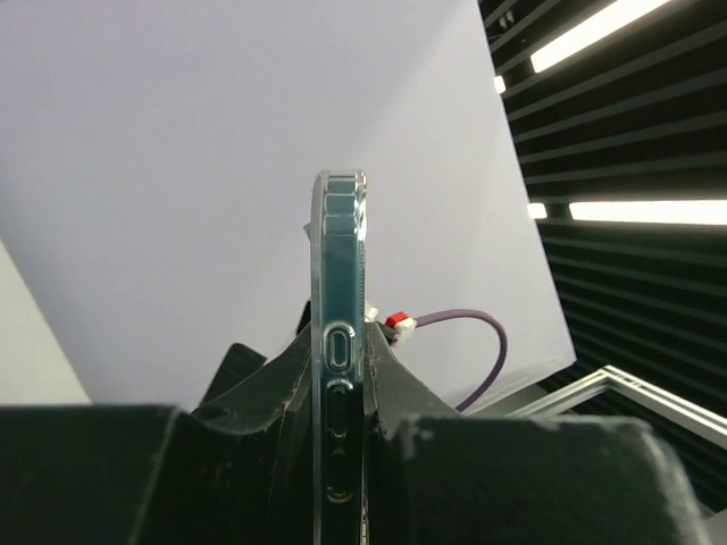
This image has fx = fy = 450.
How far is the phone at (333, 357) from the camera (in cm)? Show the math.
Real size ~ 1.0 cm
Opposite edges: (311, 357), (362, 357)
Apparent size = 362 - 311 = 51 px
Distance from the camera = focal length * real size / apparent size = 450 * 1.0 / 51 = 8.8 cm
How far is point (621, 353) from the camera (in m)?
3.081
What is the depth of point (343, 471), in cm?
8.7
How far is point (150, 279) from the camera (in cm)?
79.4
